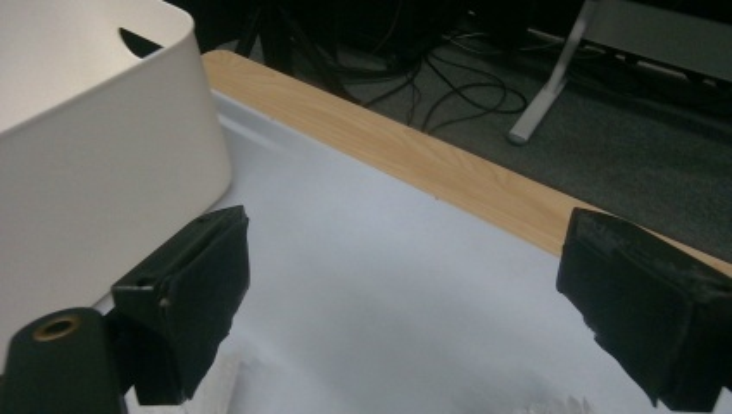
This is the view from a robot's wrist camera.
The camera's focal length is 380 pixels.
Prompt: Guess how far the bin wall near (85, 156) is from the lens.
(A) 0.930 m
(B) 0.559 m
(C) 0.202 m
(D) 0.336 m
Response: (C) 0.202 m

Prompt: Which of the spot at (613, 233) and the spot at (596, 156) is at the front, depth-wise?
(A) the spot at (596, 156)
(B) the spot at (613, 233)
Response: (B) the spot at (613, 233)

Prompt: What's the camera depth reading for the spot at (662, 387)?
(A) 0.064 m
(B) 0.133 m
Response: (A) 0.064 m

Prompt: Tell me how far into the scene the spot at (316, 47) sits, measured from the camera.
(A) 1.464 m
(B) 0.809 m
Response: (A) 1.464 m

Prompt: Could you figure out which of the spot at (667, 204) and the spot at (391, 280) is farther away?
(A) the spot at (667, 204)
(B) the spot at (391, 280)
Response: (A) the spot at (667, 204)

Prompt: Can you tell how far the spot at (425, 213) is from the camera?
(A) 1.333 m
(B) 0.665 m
(C) 0.332 m
Response: (C) 0.332 m

Prompt: Let me check the distance from the bin wall near (85, 156) to the spot at (425, 213).
(A) 1.130 m
(B) 2.424 m
(C) 0.245 m
(D) 0.526 m
Response: (C) 0.245 m

